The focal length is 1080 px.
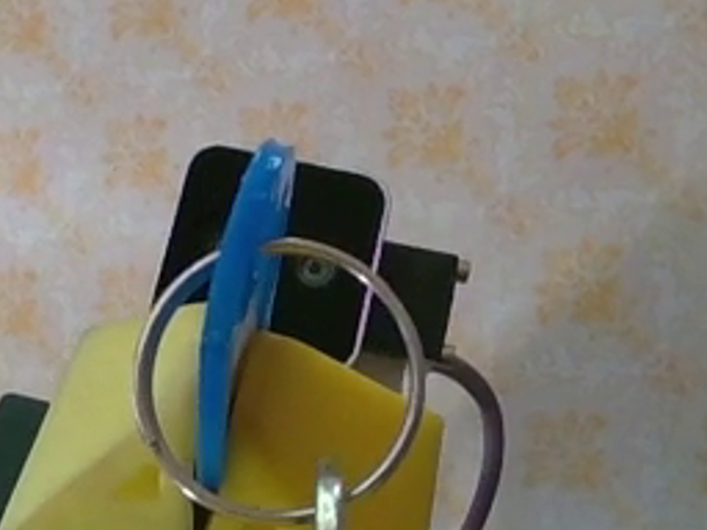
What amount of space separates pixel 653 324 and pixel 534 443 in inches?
3.74

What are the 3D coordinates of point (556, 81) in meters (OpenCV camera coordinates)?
(0.110, -0.100, 0.587)

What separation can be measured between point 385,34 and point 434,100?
0.158 ft

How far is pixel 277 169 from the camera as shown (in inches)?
3.61

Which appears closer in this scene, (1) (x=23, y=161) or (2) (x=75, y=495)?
(2) (x=75, y=495)

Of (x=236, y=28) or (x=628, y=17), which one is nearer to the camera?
(x=628, y=17)

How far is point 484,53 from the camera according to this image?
59.8cm

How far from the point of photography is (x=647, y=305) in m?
0.59

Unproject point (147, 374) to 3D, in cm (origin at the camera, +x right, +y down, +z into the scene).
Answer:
(-2.2, 1.2, 11.6)

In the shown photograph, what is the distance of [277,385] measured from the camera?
11.8 centimetres

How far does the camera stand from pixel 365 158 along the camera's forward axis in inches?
24.72

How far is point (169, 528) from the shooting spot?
0.12m

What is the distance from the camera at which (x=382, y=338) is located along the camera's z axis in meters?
0.21

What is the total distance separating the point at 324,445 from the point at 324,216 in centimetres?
9.8

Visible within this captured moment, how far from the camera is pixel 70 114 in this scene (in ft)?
2.27

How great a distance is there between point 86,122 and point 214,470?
0.61 meters

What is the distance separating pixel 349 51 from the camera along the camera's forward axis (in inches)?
24.53

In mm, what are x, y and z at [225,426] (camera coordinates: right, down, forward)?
(-13, 16, 106)

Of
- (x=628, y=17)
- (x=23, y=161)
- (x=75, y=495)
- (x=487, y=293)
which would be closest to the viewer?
(x=75, y=495)

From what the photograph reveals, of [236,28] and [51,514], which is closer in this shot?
[51,514]

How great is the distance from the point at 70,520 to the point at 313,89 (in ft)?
1.74

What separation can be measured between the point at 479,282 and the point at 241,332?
0.52m

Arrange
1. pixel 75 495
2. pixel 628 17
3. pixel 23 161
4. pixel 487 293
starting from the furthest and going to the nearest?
pixel 23 161 → pixel 487 293 → pixel 628 17 → pixel 75 495
